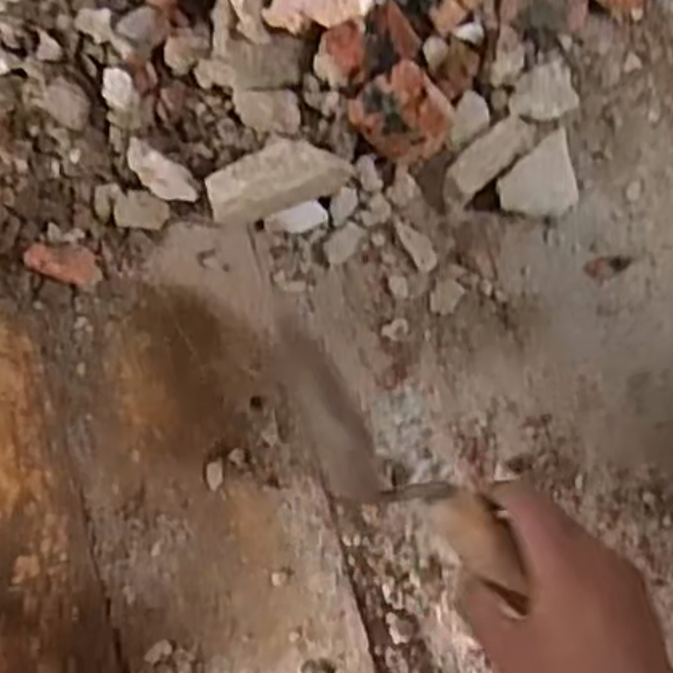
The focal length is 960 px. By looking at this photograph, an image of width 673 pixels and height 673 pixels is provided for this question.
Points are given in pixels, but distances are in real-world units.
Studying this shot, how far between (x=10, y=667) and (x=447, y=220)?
0.401 meters

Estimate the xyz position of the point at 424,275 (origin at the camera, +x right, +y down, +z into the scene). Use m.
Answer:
(0.056, -0.039, 0.617)

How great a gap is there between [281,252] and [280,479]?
14.6 centimetres

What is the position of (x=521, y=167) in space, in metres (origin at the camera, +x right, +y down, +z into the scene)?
(0.114, -0.104, 0.592)

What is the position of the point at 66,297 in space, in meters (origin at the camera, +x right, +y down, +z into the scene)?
(-0.175, -0.025, 0.617)

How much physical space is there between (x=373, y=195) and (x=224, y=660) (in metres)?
0.309

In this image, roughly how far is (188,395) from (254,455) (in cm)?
5.7

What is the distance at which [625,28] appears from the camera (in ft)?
2.001

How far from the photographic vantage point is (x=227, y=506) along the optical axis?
609mm

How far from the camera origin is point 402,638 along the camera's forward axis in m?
0.605

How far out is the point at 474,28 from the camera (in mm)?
612

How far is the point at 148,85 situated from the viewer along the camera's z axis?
1.957 ft

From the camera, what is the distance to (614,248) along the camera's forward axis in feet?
1.996

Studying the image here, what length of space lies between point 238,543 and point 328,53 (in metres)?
0.312

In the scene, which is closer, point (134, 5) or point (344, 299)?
point (134, 5)

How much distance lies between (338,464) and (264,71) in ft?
0.823

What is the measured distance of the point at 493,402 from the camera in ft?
2.006

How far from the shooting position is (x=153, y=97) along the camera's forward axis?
0.600m

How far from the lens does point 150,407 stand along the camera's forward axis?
618mm
